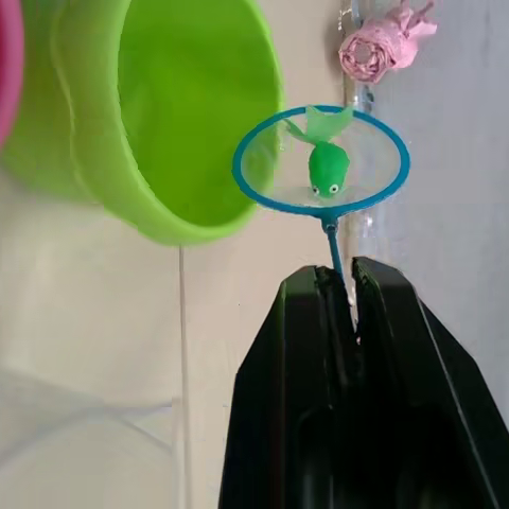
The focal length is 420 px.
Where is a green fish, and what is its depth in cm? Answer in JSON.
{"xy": [326, 165], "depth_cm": 17.5}
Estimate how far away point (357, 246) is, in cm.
61.2
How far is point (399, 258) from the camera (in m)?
0.66
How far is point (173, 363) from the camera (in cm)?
31.3
